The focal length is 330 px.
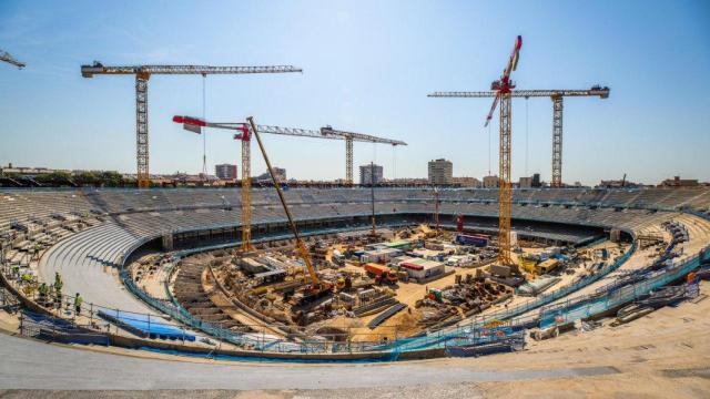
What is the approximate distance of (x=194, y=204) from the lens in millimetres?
53906

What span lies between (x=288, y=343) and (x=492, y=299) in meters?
20.2

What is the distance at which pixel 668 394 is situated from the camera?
28.6ft

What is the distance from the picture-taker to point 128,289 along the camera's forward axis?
22953 millimetres

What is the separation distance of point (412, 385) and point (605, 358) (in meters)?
6.82

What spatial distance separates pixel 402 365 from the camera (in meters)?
12.0

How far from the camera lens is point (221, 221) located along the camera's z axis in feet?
167

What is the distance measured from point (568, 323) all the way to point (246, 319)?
812 inches

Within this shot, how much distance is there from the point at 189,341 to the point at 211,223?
3840 cm

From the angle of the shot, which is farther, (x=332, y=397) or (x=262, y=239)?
(x=262, y=239)

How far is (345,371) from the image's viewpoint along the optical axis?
11.1 m

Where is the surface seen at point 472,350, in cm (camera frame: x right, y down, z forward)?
(464, 601, 1309)

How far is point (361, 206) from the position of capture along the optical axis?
72125mm

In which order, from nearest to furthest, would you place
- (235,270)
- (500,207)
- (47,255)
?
(47,255) < (235,270) < (500,207)

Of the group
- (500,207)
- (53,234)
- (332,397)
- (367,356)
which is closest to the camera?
(332,397)

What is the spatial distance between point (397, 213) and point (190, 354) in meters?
62.1

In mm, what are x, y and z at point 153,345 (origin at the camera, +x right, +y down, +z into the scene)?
(-7552, 5472, 12367)

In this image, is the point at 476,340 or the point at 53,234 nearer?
the point at 476,340

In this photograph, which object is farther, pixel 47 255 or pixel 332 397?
pixel 47 255

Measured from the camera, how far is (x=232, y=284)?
104ft

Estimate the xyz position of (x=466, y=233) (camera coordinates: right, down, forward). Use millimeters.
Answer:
(20351, 6176, 60188)

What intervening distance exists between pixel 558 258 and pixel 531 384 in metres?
36.8

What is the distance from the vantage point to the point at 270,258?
3941 centimetres
